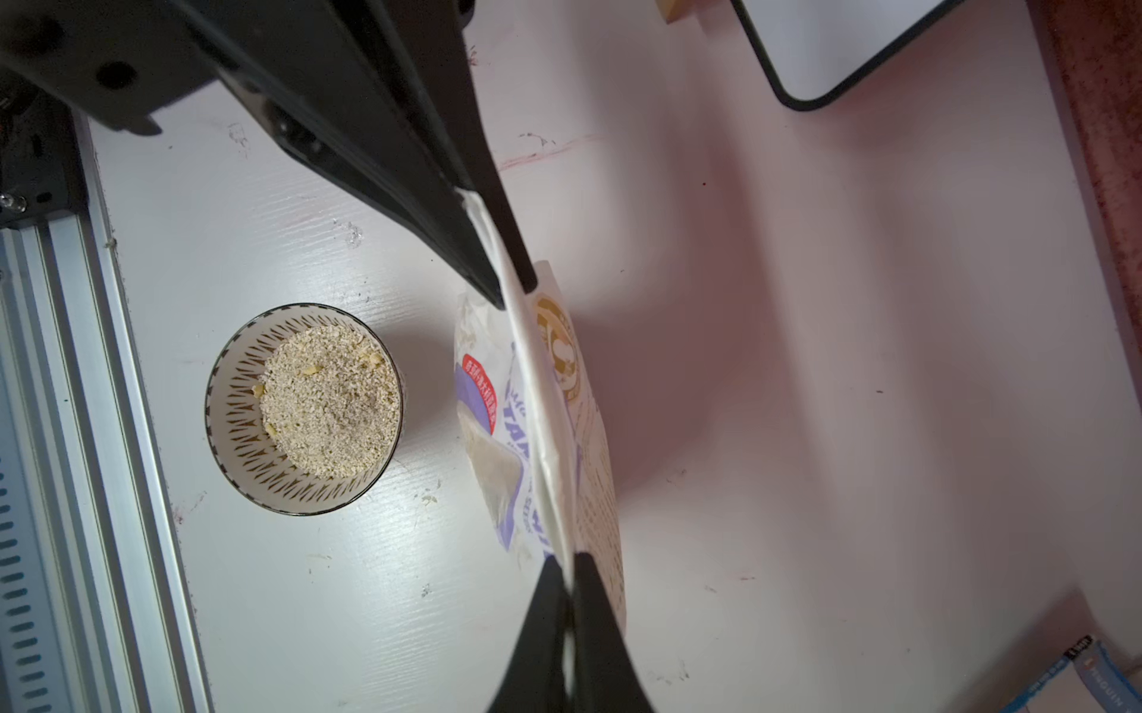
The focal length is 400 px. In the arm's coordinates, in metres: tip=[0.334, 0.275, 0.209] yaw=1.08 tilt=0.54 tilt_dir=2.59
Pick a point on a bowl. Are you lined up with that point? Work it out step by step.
Bowl: at (231, 396)
Going straight down, the gripper lands at: (557, 446)
Offset right in the picture ~ -0.195 m
Offset up in the picture ~ 0.034 m
Picture right, in the arm's axes = (cos(yaw), sin(yaw)) = (cos(1.08), sin(1.08)) = (0.471, 0.882)
Picture up, in the arm's axes = (-sin(yaw), cos(yaw)) = (-0.882, 0.471)
Move = offset right * picture right + offset up * picture up = -0.195 * (0.471, 0.882) + 0.034 * (-0.882, 0.471) = (-0.122, -0.156) m
New position = tip + move = (0.334, 0.275) + (-0.122, -0.156) = (0.212, 0.119) m
Distance to move = sqrt((-0.122)**2 + (-0.156)**2) = 0.198 m
Lined up (within 0.02 m)? 0.198 >= 0.02, so no
